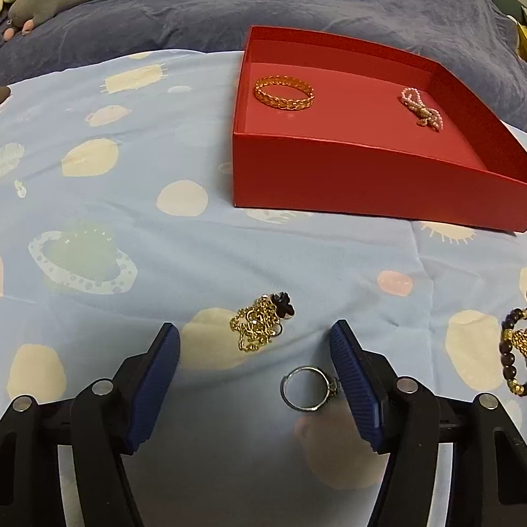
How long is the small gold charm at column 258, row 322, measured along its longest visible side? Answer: 2.7 cm.
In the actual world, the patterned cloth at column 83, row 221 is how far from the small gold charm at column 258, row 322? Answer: 11.6 cm.
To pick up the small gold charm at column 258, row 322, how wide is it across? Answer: 1.8 cm.
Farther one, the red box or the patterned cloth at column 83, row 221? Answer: The patterned cloth.
